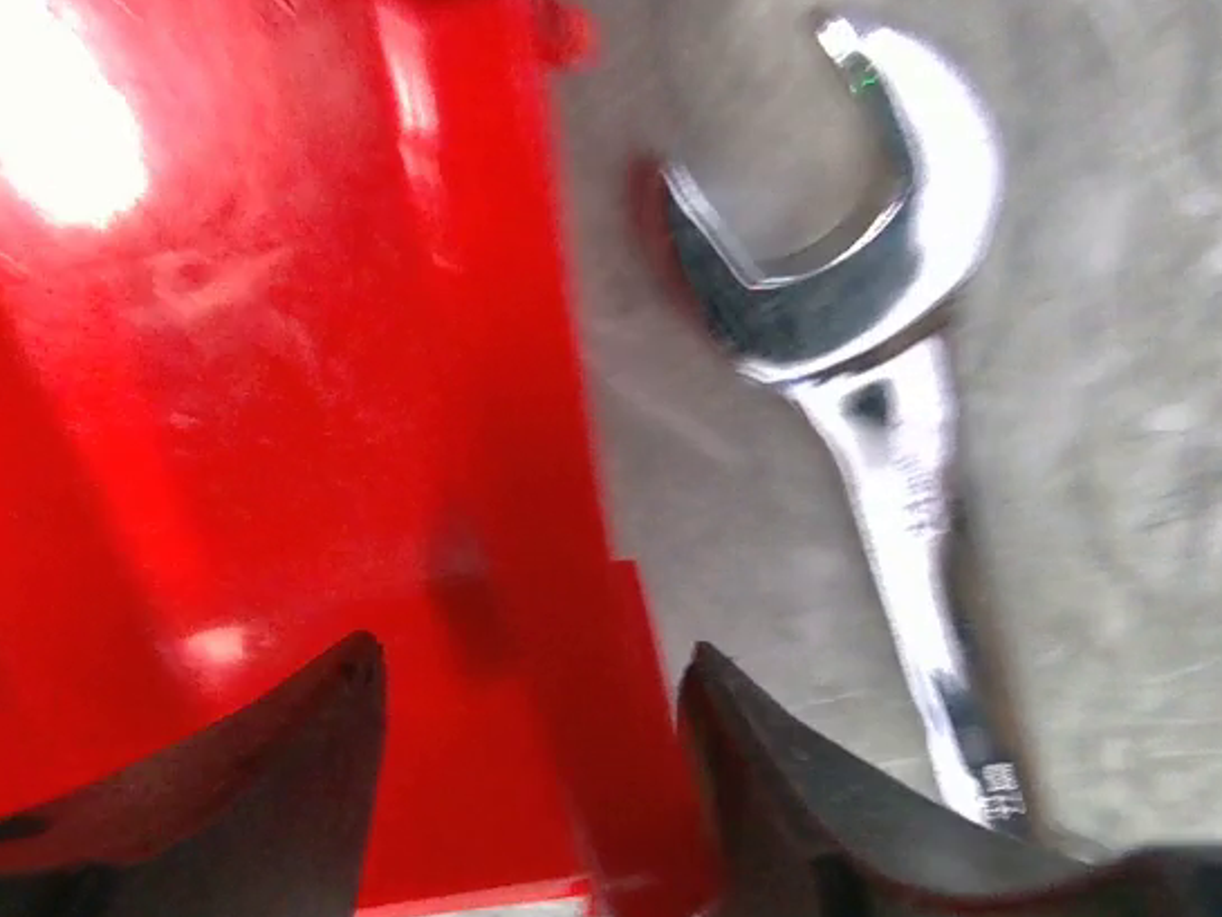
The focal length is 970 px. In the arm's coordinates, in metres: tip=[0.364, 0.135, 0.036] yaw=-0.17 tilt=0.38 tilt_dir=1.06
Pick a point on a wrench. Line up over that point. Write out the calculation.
Wrench: pixel (821, 315)
Going straight down, the gripper lands at: (532, 653)
Error right in the image ≈ 0.047 m
Error up in the image ≈ 0.046 m
Image right, in the arm's axes = (cos(yaw), sin(yaw)) = (cos(-0.17), sin(-0.17)) = (0.986, -0.169)
Image up, in the arm's axes = (-sin(yaw), cos(yaw)) = (0.169, 0.986)
Move = error right × image right + error up × image up = 0.047 × (0.986, -0.169) + 0.046 × (0.169, 0.986) = (0.054, 0.037) m
Target = tip + move = (0.364, 0.135) + (0.054, 0.037) = (0.418, 0.172) m
Distance to move = √(0.054² + 0.037²) = 0.065 m
Lined up before the move (within 0.02 m)? 0.065 ≥ 0.02, so no
